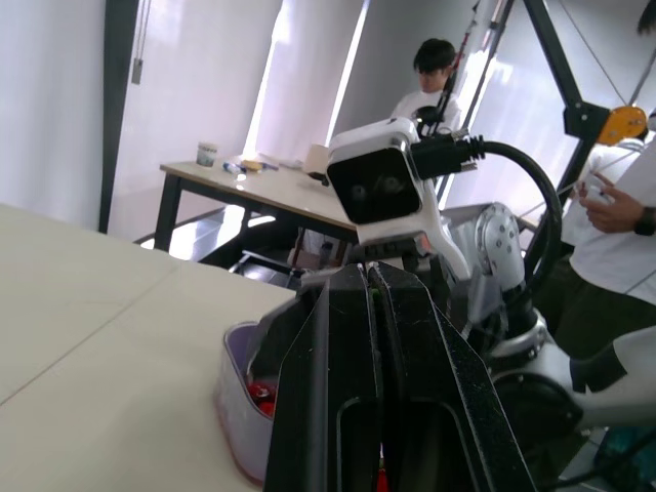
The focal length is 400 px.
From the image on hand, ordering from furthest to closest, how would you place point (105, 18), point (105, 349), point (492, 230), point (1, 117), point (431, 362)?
point (105, 18), point (1, 117), point (105, 349), point (492, 230), point (431, 362)

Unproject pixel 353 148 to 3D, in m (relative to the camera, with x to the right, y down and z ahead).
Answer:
(0.011, -0.047, 0.195)

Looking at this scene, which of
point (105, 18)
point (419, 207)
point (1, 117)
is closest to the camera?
point (419, 207)

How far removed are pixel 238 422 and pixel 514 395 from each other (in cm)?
21.6

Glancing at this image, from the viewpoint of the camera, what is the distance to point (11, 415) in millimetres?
321

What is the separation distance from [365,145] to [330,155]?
18 millimetres

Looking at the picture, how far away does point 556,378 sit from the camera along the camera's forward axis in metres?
0.304

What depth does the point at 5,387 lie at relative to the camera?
34.3 cm

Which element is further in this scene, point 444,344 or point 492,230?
point 492,230

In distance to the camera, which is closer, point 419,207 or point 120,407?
point 419,207

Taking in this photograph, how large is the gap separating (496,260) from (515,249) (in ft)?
0.073

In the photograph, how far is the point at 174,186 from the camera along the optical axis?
1.288 metres

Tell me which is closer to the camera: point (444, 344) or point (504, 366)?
point (444, 344)

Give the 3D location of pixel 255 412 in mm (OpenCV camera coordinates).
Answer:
(-56, 126, 303)

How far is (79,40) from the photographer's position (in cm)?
95.1

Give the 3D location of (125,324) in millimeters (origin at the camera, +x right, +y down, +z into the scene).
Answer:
(-244, 94, 476)

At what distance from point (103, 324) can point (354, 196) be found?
0.395m

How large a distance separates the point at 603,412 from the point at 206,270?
0.581 m

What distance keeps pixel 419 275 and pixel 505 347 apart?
149mm

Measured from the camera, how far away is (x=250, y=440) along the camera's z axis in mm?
313

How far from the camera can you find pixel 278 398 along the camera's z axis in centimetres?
6.2

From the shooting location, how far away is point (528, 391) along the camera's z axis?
0.301 meters

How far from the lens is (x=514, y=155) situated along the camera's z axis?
0.621ft
